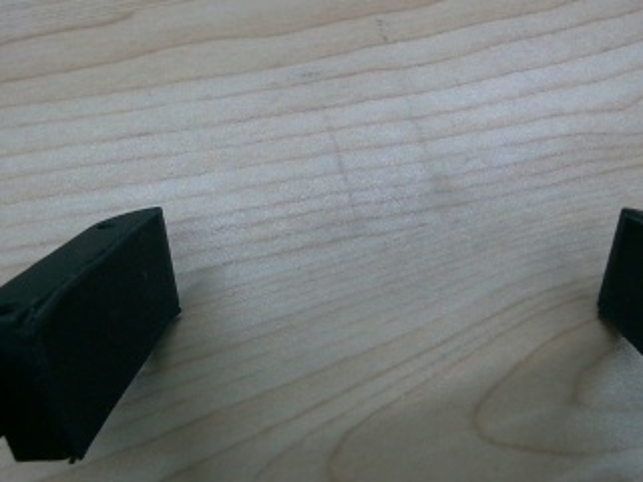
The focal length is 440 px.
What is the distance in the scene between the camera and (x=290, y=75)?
0.119m

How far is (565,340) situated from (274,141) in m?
0.083

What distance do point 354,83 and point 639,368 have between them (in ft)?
0.318

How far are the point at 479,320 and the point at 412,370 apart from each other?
19 mm

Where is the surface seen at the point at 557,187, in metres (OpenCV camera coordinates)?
(0.059, -0.013, 0.103)

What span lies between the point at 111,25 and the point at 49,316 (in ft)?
0.341

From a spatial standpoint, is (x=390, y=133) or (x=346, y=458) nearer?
(x=346, y=458)

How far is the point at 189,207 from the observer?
0.352 ft

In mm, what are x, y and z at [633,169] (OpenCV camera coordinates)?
(80, -18, 104)

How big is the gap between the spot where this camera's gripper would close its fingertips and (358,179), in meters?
0.012

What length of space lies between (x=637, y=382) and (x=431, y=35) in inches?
4.04

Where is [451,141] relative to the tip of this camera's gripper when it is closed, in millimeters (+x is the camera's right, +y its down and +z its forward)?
(19, -21, 3)

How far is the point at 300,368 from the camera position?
9.3 centimetres

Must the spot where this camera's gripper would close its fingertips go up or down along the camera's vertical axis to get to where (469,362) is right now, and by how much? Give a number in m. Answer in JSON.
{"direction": "down", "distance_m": 0.031}

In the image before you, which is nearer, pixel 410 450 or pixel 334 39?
pixel 410 450

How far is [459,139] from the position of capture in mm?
110

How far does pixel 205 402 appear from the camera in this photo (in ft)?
0.300

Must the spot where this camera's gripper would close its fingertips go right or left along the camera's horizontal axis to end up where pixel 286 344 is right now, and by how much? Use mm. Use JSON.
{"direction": "left", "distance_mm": 22}

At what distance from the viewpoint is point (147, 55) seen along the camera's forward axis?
12.4 cm

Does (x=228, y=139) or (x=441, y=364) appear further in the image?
(x=228, y=139)

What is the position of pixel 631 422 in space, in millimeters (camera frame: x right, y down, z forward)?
(64, 38, 84)

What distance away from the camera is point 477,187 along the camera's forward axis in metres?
0.105

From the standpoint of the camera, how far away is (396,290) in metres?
0.097

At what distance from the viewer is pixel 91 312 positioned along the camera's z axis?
65 mm
